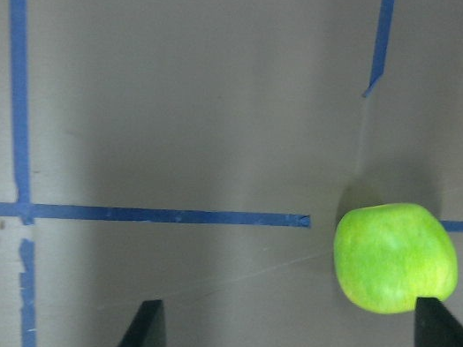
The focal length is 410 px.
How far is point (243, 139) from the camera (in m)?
0.30
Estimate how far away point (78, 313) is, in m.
0.30
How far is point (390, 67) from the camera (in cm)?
30.6
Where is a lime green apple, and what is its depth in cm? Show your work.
Position in the image: (395, 256)
Edges: (335, 267), (454, 249)
Span in pixels = sqrt((454 - 335)**2 + (267 - 249)**2) = 120 px
Actual span ~ 8.5 cm
Depth = focal length * actual span / span in pixels = 410 * 8.5 / 120 = 29.0 cm
